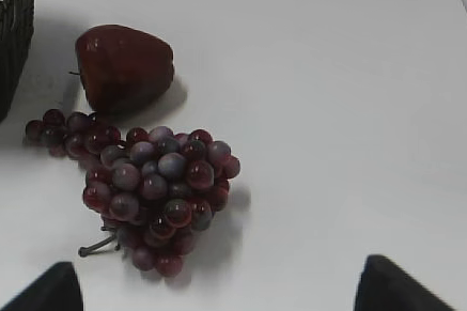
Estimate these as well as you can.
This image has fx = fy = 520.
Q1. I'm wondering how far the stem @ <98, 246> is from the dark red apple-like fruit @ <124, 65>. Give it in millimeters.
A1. About 152 millimeters.

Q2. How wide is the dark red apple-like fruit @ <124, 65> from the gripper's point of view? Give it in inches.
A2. About 3.2 inches.

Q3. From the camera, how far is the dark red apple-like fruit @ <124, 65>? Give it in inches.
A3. About 17.1 inches.

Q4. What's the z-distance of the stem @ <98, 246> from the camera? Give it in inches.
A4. About 15.2 inches.

